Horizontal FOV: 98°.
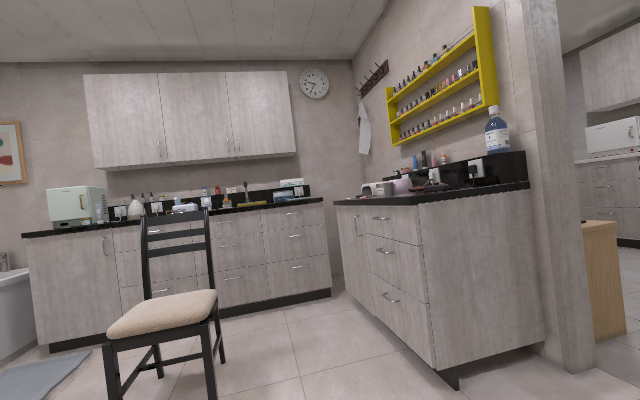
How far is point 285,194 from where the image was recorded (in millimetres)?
2418

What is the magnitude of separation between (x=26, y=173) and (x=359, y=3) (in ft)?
9.94

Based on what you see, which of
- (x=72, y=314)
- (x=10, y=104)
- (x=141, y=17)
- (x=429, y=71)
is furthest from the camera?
(x=10, y=104)

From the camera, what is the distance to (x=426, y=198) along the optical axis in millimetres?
1103

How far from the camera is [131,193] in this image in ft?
8.21

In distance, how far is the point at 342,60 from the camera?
2962 mm

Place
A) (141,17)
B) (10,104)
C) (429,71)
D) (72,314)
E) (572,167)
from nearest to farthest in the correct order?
(572,167) → (429,71) → (72,314) → (141,17) → (10,104)

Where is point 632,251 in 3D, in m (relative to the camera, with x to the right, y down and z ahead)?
(2.881, 0.475, 2.578)

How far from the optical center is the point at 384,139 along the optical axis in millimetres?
2481

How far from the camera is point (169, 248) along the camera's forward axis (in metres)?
1.49

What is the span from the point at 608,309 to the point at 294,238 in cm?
181.2

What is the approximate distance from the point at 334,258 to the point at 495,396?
1.91m

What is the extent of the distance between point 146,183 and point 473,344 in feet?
8.87

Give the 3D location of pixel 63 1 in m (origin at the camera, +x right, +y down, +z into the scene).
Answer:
(-1.625, -1.257, 1.771)

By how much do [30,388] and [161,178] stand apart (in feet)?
5.28

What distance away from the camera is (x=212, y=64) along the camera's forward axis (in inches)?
105.33

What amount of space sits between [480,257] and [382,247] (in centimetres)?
43.7

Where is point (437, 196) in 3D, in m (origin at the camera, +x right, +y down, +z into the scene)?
(0.468, -0.014, 1.114)

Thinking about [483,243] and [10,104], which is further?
[10,104]

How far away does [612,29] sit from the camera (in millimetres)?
3024

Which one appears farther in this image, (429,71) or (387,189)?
(429,71)

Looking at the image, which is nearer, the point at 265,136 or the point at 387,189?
the point at 387,189

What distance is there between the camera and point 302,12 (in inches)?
84.55
